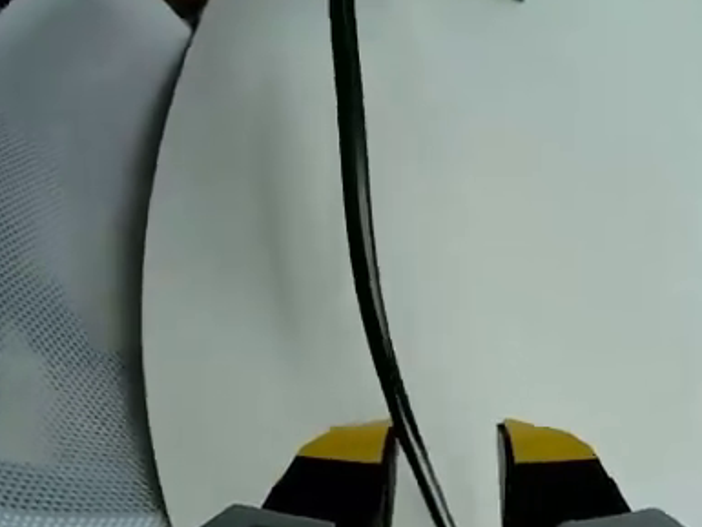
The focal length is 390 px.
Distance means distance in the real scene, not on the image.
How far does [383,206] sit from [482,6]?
25.6cm

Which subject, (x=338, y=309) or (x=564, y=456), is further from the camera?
(x=338, y=309)

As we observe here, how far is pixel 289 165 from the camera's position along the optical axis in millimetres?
223

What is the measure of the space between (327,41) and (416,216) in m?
0.190

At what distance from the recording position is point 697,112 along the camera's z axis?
8.34 inches

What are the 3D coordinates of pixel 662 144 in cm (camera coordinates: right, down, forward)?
(21.8, -8.4, 20.0)

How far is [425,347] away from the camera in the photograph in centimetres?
16.5

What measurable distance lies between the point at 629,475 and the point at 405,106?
0.247 meters

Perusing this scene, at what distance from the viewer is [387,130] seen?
0.226m

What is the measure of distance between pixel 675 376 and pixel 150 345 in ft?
0.877

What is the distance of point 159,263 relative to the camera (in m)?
0.203

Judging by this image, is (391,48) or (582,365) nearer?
(582,365)

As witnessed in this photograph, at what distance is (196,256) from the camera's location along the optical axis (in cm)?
20.2

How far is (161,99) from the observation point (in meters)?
0.298

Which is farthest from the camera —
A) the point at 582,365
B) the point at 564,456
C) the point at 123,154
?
the point at 123,154

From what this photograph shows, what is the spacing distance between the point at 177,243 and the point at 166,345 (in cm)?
5.9

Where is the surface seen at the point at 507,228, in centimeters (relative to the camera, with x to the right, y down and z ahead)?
(8.0, -1.7, 18.6)

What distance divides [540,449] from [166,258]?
0.201 metres

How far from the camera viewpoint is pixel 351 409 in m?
0.157

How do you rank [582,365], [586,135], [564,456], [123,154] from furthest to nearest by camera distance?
[123,154] → [586,135] → [582,365] → [564,456]

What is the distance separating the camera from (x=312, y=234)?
0.652 ft

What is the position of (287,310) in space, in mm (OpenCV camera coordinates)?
(-31, 22, 182)

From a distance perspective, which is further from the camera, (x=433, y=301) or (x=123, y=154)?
(x=123, y=154)
